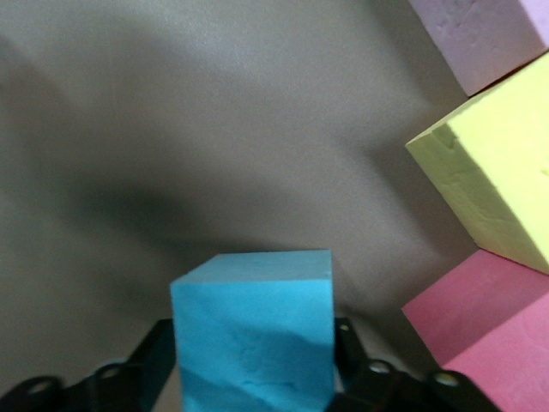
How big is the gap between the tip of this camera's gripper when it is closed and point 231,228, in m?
0.05

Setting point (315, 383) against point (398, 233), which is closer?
point (315, 383)

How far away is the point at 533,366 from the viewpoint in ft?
0.35

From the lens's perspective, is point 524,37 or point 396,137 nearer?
point 524,37

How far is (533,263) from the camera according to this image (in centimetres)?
11.6

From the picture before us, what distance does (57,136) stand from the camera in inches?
7.48

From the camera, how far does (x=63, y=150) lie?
190 mm

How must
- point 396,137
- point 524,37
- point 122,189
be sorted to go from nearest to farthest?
point 524,37 < point 396,137 < point 122,189

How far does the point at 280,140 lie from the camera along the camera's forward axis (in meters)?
0.17

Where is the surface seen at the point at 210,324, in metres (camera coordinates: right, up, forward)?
(-0.025, -0.043, 0.123)

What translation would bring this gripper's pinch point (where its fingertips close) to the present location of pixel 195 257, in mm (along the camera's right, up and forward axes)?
(-34, 32, 19)

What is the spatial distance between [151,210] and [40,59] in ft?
0.35

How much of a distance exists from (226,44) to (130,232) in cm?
11.5

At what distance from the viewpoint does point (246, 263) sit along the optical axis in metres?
0.15

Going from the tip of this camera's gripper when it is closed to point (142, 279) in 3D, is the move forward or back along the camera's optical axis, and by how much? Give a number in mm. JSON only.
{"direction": "forward", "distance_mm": 24}

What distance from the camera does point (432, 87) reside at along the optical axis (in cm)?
16.2

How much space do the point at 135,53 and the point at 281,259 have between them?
13.7 cm

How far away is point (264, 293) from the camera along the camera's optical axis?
11.9cm

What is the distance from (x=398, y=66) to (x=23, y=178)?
0.718 ft

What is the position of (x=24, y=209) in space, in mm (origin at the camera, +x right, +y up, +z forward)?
(-150, -1, 196)

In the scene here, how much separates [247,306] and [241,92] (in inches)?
4.37

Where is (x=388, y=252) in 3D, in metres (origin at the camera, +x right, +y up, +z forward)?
(0.057, -0.023, 0.169)

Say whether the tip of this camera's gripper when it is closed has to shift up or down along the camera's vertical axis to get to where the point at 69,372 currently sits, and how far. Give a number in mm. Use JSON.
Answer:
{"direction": "down", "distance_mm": 40}

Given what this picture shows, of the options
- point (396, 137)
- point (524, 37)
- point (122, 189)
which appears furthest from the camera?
point (122, 189)

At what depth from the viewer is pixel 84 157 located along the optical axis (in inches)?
7.42

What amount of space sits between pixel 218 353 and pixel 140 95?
14.0cm

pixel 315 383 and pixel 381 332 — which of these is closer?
pixel 315 383
